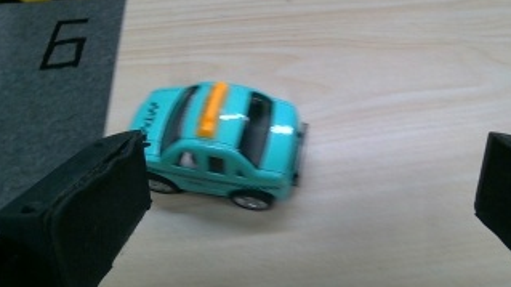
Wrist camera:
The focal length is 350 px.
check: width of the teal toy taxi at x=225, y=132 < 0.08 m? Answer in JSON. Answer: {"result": true}
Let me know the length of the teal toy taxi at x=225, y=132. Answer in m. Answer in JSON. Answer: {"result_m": 0.062}
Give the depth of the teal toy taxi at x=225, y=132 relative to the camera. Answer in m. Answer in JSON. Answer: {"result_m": 0.112}
